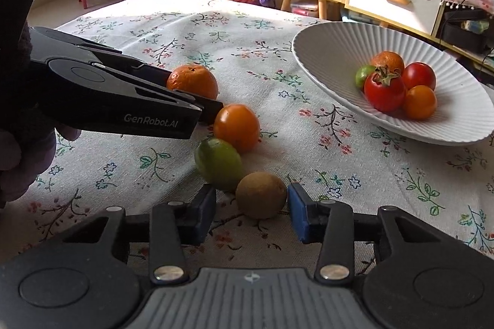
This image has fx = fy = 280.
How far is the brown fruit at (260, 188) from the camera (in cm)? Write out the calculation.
Physical size ≈ 2.6 cm
Opposite edges: (260, 171), (260, 219)
Size in the image = 219 - 171 = 48 px
Distance from the camera = focal length · physical size / size in the image = 280 · 2.6 / 48 = 15.2 cm
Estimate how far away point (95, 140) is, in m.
0.195
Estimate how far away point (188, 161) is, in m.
0.185
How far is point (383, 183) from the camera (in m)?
0.176
